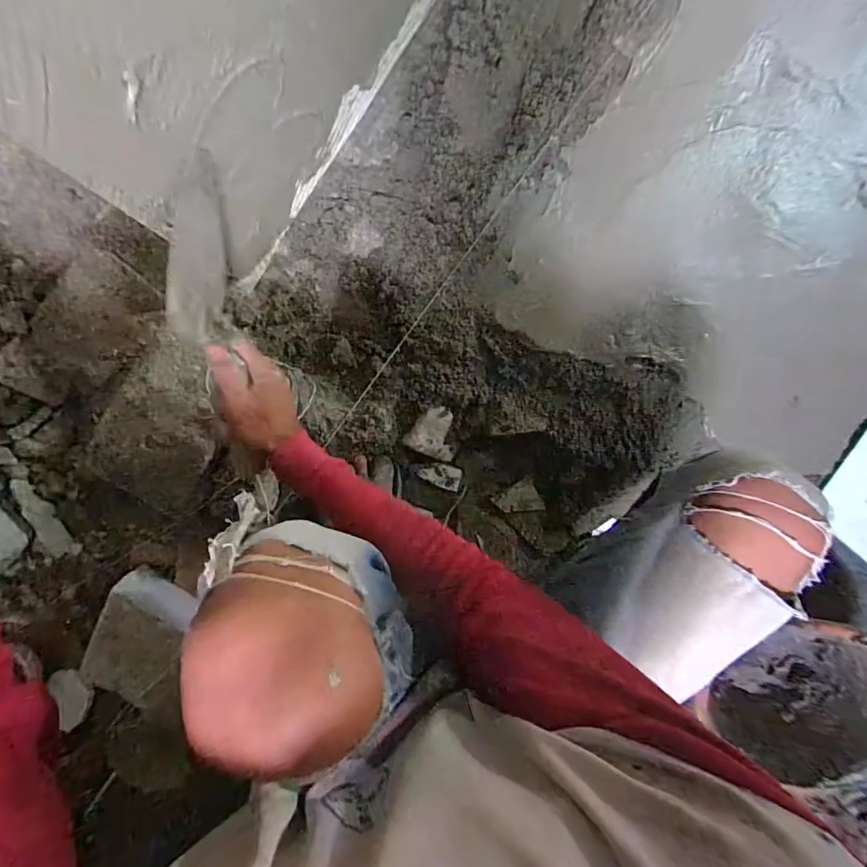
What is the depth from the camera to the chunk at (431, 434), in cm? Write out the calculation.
Opposite edges: (440, 406), (440, 461)
Actual size parallel to the image plane ≈ 7.5 cm
Apparent size = 461 - 406 = 55 px
Focal length ≈ 470 px
Depth = focal length * actual size / apparent size = 470 * 7.5 / 55 = 64.1 cm
